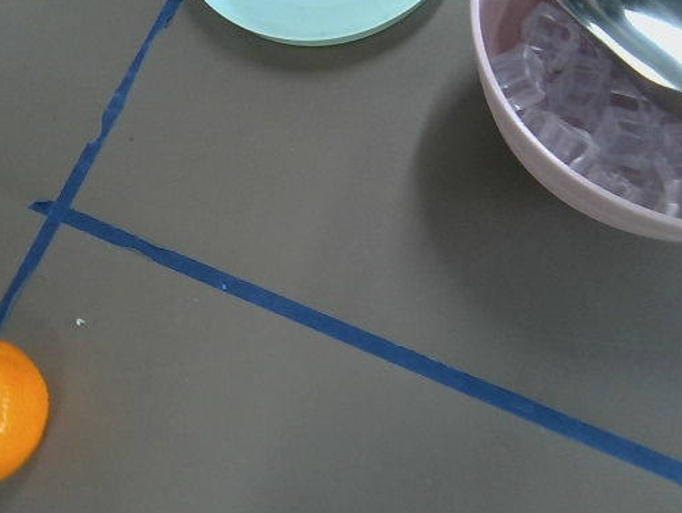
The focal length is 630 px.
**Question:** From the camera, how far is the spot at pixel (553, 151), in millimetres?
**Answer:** 298 mm from the camera.

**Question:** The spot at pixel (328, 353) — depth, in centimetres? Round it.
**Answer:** The camera is 33 cm from the spot at pixel (328, 353).

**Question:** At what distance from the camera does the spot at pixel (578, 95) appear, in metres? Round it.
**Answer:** Estimated at 0.30 m.

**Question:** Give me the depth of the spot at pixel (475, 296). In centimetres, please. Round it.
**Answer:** 33 cm, roughly.

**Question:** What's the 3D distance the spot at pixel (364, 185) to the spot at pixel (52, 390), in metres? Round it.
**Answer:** roughly 0.21 m

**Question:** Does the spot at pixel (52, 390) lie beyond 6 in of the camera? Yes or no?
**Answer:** yes

